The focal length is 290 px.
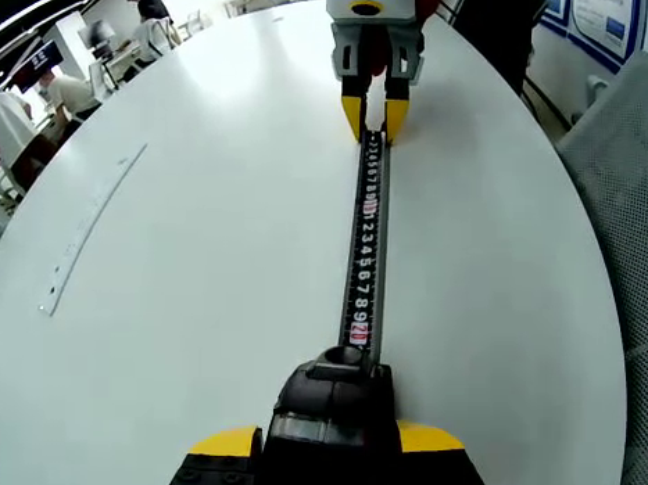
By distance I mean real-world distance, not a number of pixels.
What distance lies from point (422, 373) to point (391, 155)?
191 millimetres

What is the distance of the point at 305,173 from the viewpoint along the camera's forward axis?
26.7 cm

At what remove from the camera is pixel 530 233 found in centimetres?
18.8

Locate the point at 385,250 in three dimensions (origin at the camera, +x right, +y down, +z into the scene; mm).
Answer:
(43, 5, 206)

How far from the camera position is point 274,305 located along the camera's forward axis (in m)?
0.195

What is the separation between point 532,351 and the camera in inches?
5.54

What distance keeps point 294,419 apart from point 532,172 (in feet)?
0.924

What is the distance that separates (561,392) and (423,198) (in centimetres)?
17.6

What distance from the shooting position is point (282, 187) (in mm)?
262

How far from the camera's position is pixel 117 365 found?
190 mm

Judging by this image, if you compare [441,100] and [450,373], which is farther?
[441,100]

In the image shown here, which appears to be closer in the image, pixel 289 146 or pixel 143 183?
pixel 289 146

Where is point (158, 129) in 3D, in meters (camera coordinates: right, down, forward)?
(-0.291, -0.209, 0.439)

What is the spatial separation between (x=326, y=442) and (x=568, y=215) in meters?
0.256

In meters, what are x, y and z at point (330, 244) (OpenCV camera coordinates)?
(0.005, 0.002, 0.215)

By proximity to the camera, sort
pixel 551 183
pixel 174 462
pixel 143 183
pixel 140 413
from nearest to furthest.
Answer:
pixel 174 462, pixel 140 413, pixel 551 183, pixel 143 183

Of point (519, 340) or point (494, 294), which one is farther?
point (494, 294)

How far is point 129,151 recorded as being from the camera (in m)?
0.426

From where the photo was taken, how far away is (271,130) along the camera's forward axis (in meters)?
0.327

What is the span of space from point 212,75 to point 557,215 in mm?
677

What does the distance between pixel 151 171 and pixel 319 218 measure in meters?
0.275

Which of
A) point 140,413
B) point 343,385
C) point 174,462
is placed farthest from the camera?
point 140,413

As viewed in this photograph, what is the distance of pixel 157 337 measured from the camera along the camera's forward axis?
198 millimetres
